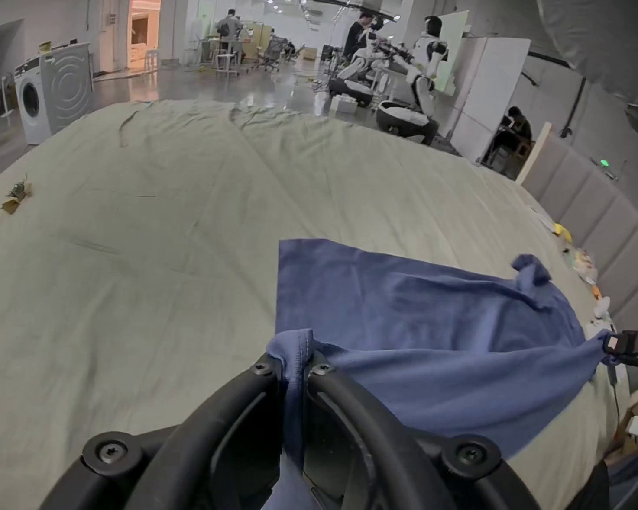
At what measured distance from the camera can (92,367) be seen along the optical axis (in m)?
0.142

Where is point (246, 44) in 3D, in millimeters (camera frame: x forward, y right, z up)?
(4253, -1569, 4999)

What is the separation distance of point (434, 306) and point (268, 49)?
258.81 inches

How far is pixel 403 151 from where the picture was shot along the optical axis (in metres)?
0.713

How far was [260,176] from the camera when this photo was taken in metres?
0.404

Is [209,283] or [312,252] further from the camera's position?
[312,252]

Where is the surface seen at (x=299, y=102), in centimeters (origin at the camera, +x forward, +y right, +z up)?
(296.4, -23.0, 209.9)

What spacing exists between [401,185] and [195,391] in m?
0.529

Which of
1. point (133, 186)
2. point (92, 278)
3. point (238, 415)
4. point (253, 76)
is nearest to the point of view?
point (238, 415)

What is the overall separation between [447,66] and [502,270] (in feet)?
12.371

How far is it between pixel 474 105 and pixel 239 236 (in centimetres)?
348.3

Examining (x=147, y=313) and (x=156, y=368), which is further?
(x=147, y=313)

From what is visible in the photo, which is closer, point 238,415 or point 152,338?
point 238,415

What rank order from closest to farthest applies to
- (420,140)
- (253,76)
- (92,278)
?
(92,278), (420,140), (253,76)

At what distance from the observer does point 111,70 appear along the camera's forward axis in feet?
11.574

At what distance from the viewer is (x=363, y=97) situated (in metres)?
3.146

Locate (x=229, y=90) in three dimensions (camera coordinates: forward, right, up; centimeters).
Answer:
(296.1, -127.0, 246.1)

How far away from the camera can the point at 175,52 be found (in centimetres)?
400.6

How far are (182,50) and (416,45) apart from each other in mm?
5617

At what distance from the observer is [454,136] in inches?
113.08

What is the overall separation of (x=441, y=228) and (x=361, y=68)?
12.436ft

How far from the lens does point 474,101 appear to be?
2.358 meters

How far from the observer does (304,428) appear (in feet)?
0.276
